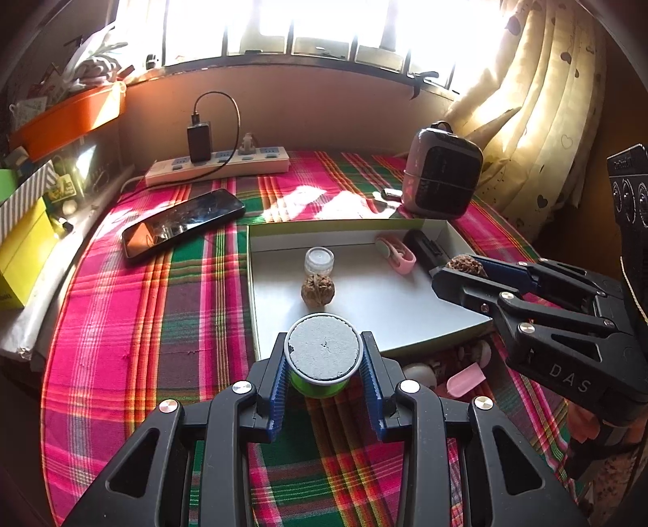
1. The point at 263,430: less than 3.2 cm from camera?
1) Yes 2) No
2) No
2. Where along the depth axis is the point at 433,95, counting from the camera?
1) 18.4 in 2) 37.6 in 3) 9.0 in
1) 18.4 in
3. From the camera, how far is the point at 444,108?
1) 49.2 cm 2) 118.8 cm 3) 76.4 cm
1) 49.2 cm
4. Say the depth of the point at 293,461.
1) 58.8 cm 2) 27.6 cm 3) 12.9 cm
3) 12.9 cm
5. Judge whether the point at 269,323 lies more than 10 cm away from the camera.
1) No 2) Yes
2) Yes
